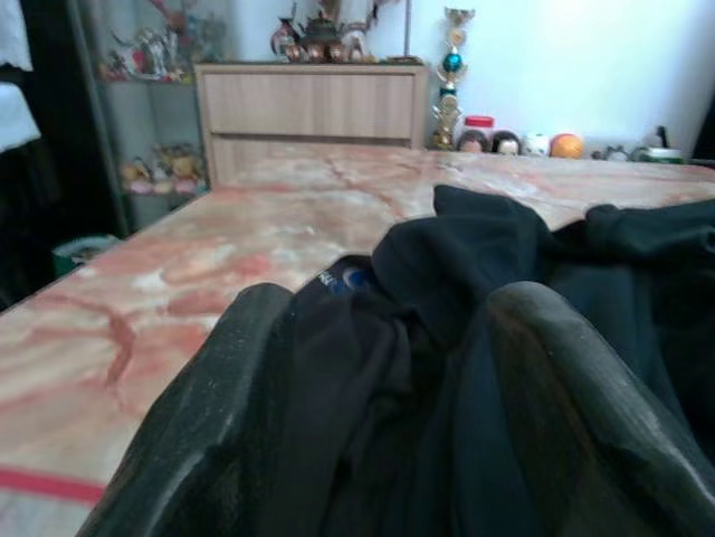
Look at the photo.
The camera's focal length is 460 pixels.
For the spot at pixel (171, 394) and the spot at pixel (103, 363), which is farther from the camera? -> spot at pixel (103, 363)
Could you estimate how far the spot at pixel (104, 365) is from the camera? Give it in mm. -> 303
What is the distance between the camera and the spot at pixel (469, 270)? Give it in mm. -> 270
Estimate the distance that separates the spot at pixel (171, 394) and the spot at pixel (524, 298). Give it in mm. -> 65
Tell me whether the spot at pixel (221, 363) is closer to the camera than the spot at pixel (294, 60). -> Yes.
